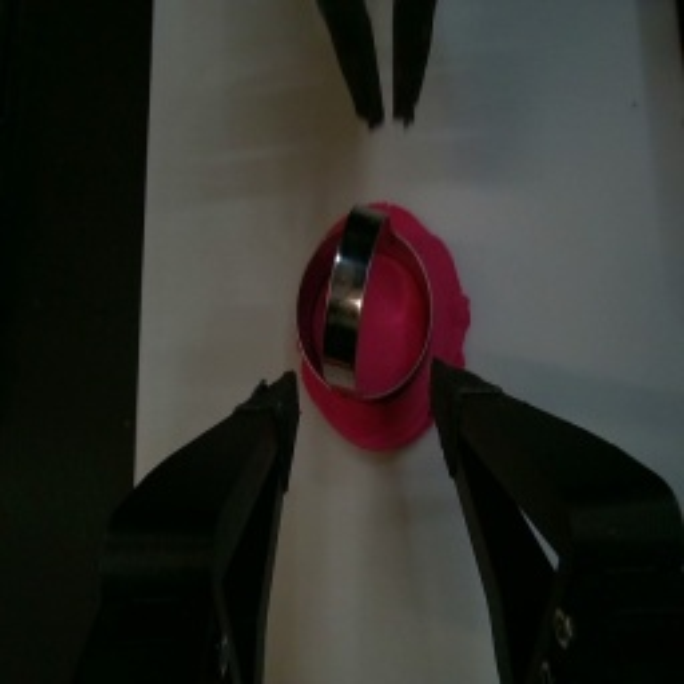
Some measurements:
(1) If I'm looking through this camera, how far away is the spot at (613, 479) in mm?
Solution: around 75 millimeters
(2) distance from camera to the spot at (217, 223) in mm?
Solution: around 223 millimeters
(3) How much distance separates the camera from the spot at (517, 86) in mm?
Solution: around 208 millimeters
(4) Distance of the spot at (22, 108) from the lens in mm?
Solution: around 249 millimeters
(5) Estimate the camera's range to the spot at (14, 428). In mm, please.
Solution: around 227 millimeters
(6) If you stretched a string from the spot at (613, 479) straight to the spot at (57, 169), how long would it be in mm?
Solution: around 288 millimeters
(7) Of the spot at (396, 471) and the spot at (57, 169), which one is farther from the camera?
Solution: the spot at (57, 169)
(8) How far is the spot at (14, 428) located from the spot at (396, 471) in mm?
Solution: around 208 millimeters
